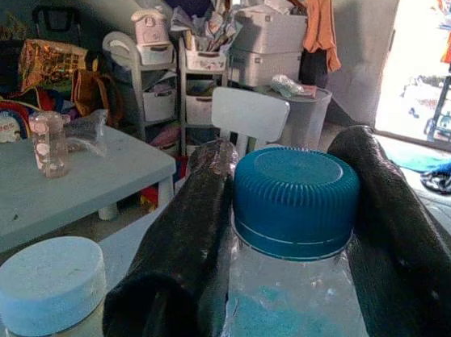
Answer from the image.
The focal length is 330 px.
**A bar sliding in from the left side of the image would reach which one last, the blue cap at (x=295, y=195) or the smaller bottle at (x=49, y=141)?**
the blue cap

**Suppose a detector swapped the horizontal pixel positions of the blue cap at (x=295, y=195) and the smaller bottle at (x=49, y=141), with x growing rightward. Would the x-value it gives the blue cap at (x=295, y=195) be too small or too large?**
too small

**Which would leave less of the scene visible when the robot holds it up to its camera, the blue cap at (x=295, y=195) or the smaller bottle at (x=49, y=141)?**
the smaller bottle

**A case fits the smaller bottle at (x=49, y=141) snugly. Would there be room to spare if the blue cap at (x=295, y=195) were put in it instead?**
yes

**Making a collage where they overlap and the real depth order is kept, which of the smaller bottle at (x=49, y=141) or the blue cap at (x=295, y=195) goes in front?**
the blue cap

